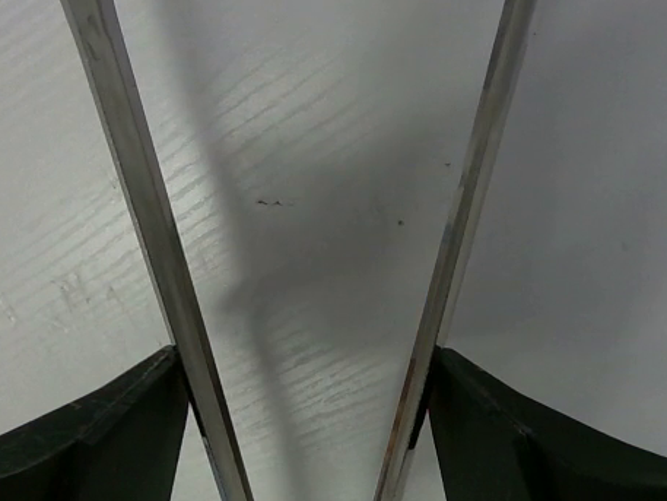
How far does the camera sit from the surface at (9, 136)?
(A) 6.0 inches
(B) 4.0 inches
A
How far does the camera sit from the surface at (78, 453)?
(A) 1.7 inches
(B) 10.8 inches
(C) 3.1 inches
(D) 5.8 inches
C
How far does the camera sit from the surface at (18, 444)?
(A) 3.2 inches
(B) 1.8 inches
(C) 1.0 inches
A
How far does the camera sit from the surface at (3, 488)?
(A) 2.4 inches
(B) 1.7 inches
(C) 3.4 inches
A
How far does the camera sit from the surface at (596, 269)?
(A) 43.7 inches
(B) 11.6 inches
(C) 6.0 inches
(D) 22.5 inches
C
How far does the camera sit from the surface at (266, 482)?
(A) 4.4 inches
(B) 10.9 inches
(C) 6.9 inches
C
